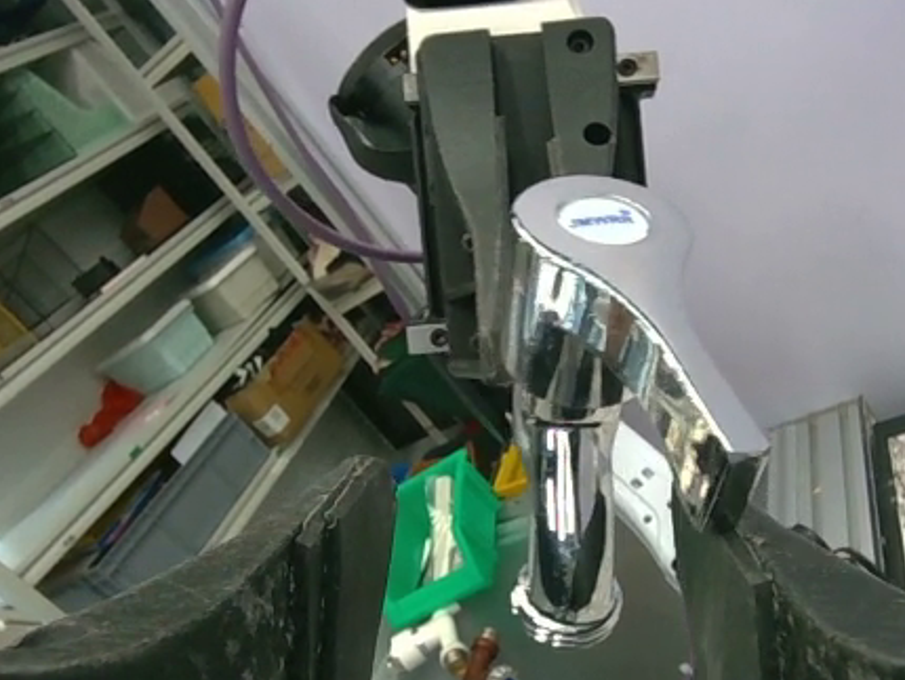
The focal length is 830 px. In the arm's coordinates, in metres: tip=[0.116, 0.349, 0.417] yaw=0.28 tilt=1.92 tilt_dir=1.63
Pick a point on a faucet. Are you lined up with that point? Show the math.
Faucet: at (600, 335)
Where the gripper would land if lowered straight down: (529, 476)
Error right in the image: about 0.027 m
Error up in the image: about -0.014 m (measured in the arm's xy plane; from this camera angle, the point appears above the landing spot)
Image right, in the arm's axes = (cos(yaw), sin(yaw)) = (cos(0.28), sin(0.28)) = (0.961, 0.276)
Image up, in the arm's axes = (-sin(yaw), cos(yaw)) = (-0.276, 0.961)
Move = error right * image right + error up * image up = 0.027 * (0.961, 0.276) + (-0.014) * (-0.276, 0.961) = (0.030, -0.006) m
Target = tip + move = (0.116, 0.349) + (0.030, -0.006) = (0.146, 0.343) m
Distance to move = sqrt(0.030^2 + (-0.006)^2) = 0.031 m
Lined up (within 0.02 m)? 0.031 >= 0.02, so no
